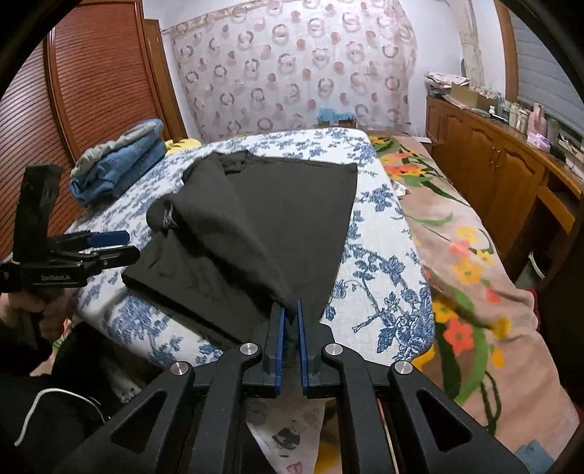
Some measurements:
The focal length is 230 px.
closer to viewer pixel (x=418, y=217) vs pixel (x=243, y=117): Pixel (x=418, y=217)
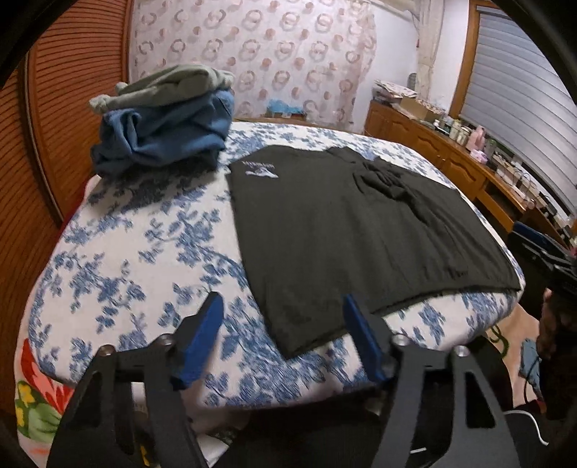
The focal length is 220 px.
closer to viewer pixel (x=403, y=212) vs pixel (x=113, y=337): Pixel (x=113, y=337)
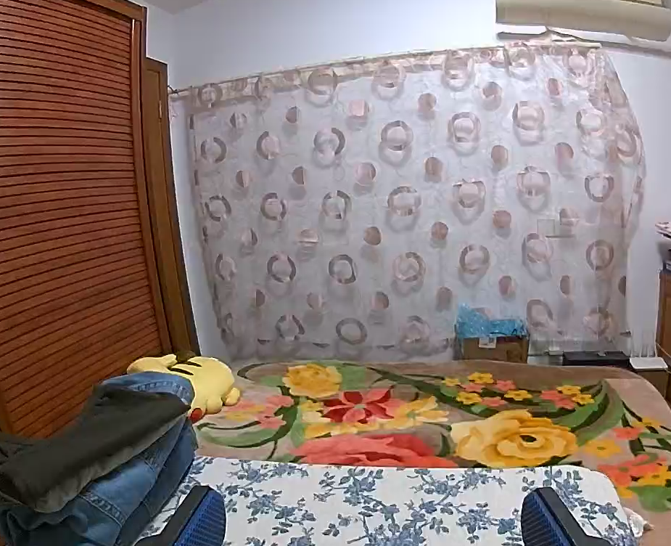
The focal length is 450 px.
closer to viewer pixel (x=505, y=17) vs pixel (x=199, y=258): Pixel (x=505, y=17)
